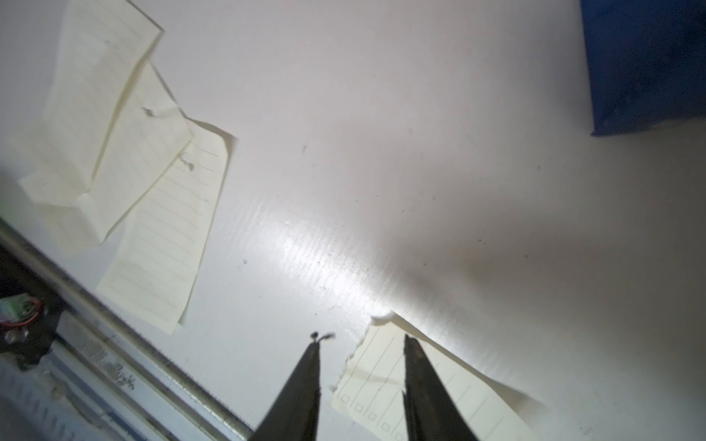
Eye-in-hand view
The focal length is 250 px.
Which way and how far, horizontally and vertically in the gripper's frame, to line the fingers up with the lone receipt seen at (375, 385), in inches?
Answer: To center the lone receipt seen at (375, 385) on the tool axis, the gripper moves 0.4 in to the right and 2.9 in down.
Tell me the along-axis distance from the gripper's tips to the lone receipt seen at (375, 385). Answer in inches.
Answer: The approach depth from the fingertips to the lone receipt seen at (375, 385) is about 1.3 in.
